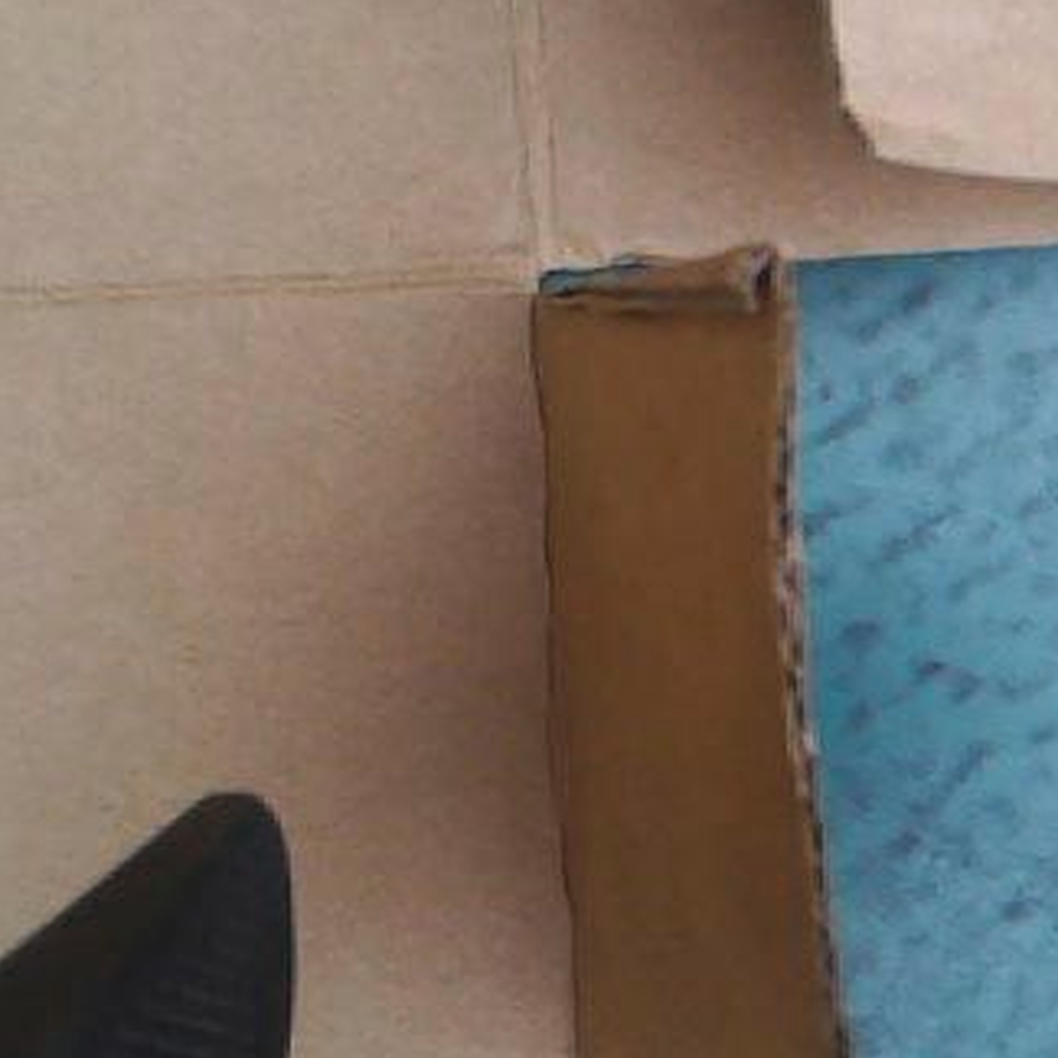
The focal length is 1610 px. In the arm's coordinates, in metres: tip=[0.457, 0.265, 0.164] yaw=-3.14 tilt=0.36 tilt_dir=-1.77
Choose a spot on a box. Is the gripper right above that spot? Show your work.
Box: at (125, 145)
Spot straight below the gripper: (669, 855)
Gap right in the image: about -0.061 m
Gap up in the image: about 0.071 m
Image right, in the arm's axes = (cos(yaw), sin(yaw)) = (cos(-3.14), sin(-3.14)) = (-1.000, -0.002)
Image up, in the arm's axes = (-sin(yaw), cos(yaw)) = (0.002, -1.000)
Move = gap right * image right + gap up * image up = -0.061 * (-1.000, -0.002) + 0.071 * (0.002, -1.000) = (0.061, -0.071) m
New position = tip + move = (0.457, 0.265) + (0.061, -0.071) = (0.518, 0.194) m
Distance to move = sqrt(0.061^2 + (-0.071)^2) = 0.094 m
Lined up (within 0.02 m)? 0.094 >= 0.02, so no
